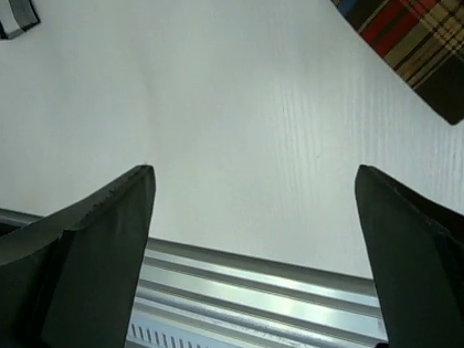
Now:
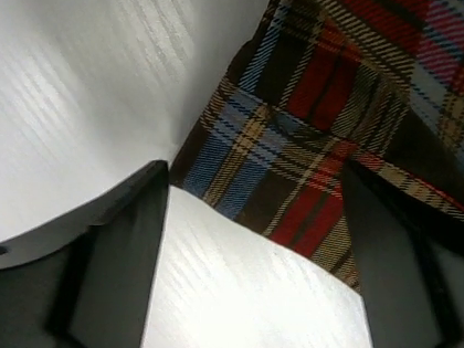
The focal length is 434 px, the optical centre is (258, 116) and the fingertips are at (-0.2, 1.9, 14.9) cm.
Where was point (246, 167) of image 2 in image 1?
out of view
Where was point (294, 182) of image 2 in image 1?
out of view
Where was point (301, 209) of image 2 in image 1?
[385, 12]
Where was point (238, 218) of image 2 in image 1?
[347, 14]
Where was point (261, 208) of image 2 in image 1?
[363, 8]
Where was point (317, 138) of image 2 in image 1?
out of view
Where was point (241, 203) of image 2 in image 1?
[353, 3]
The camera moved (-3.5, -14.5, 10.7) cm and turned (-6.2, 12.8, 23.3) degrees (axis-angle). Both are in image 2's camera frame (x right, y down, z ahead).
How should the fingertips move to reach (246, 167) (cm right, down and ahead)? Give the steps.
In image 1: out of view, so can't triangulate
Estimated depth ~ 15.8 cm
Right of the camera = (x - centre x) * depth / focal length = (246 - 258) * 15.8 / 434 = -0.4 cm
Down from the camera = (y - centre y) * depth / focal length = (167 - 116) * 15.8 / 434 = 1.9 cm
Offset = (right, down, depth) - fingertips = (-0.4, 1.9, 15.8) - (-0.2, 1.9, 14.9) = (-0.2, 0.0, 0.9) cm
If I closed now, would that point be between the fingertips? maybe
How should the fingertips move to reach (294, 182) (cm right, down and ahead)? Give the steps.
In image 1: out of view, so can't triangulate
Estimated depth ~ 15.8 cm
Right of the camera = (x - centre x) * depth / focal length = (294 - 258) * 15.8 / 434 = 1.3 cm
Down from the camera = (y - centre y) * depth / focal length = (182 - 116) * 15.8 / 434 = 2.4 cm
Offset = (right, down, depth) - fingertips = (1.3, 2.4, 15.8) - (-0.2, 1.9, 14.9) = (1.5, 0.5, 0.9) cm
If I closed now, would that point be between the fingertips? yes
